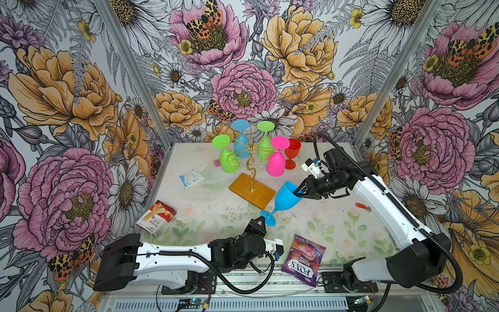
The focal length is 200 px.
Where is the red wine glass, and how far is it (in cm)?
(293, 151), 104.2 cm
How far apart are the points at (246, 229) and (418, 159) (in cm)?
76.5
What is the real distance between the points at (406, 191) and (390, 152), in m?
0.208
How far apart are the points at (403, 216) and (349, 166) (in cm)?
16.9
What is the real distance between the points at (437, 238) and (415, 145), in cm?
56.0
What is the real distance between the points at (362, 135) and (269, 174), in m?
0.726
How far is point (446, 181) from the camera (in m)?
0.704
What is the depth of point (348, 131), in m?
1.230
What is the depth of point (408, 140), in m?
0.875
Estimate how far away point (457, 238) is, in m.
0.667
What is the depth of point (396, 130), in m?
0.948
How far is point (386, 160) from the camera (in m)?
1.019
